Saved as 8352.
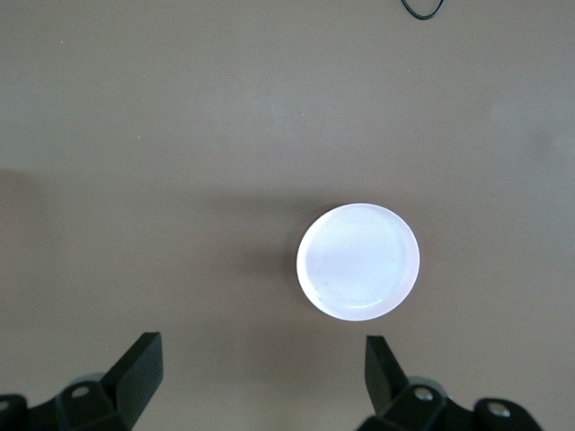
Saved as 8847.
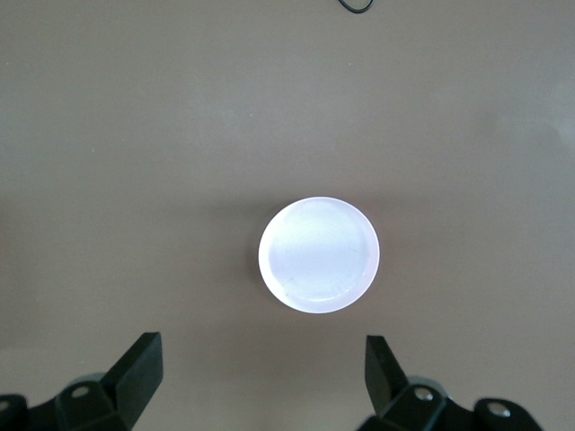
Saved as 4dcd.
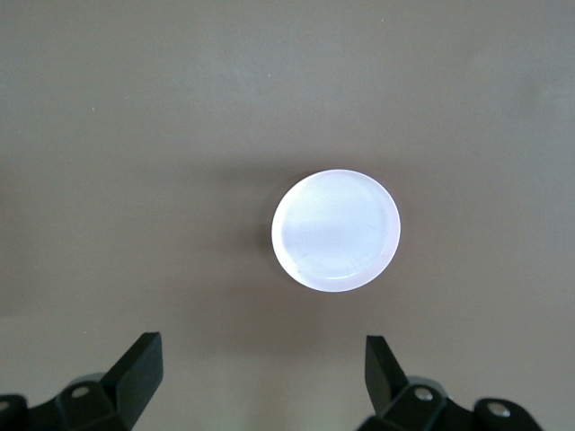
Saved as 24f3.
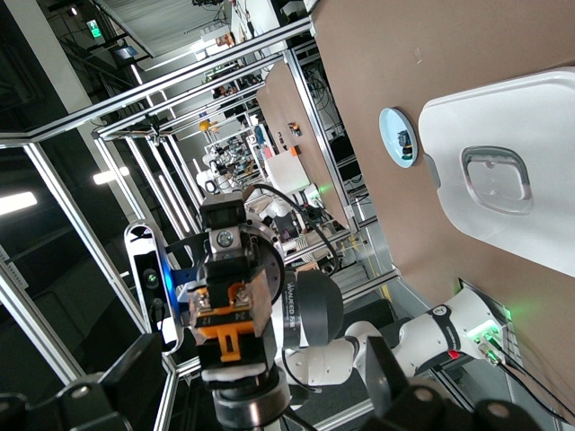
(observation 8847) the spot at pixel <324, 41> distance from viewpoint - 49 cm
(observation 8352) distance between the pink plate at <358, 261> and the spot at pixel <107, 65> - 46 cm
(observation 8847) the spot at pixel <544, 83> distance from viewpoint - 51 cm
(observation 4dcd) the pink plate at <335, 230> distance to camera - 51 cm
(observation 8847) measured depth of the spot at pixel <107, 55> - 49 cm
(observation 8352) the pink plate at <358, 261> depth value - 54 cm
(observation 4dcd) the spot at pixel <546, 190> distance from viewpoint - 51 cm
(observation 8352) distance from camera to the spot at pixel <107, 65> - 49 cm
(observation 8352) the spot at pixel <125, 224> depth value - 53 cm
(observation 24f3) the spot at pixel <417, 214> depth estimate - 116 cm
